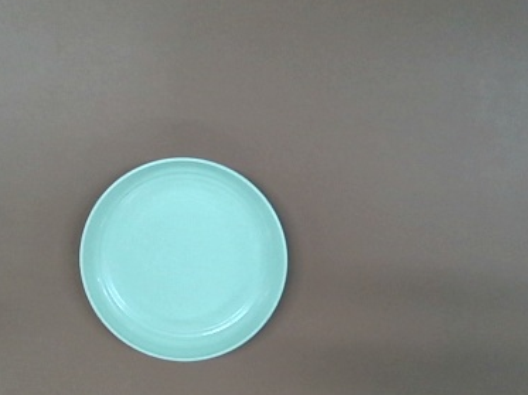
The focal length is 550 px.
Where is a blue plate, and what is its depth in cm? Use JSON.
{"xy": [184, 242], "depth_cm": 54.2}
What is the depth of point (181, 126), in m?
0.525
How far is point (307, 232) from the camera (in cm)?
53.7
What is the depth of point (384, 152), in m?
0.519
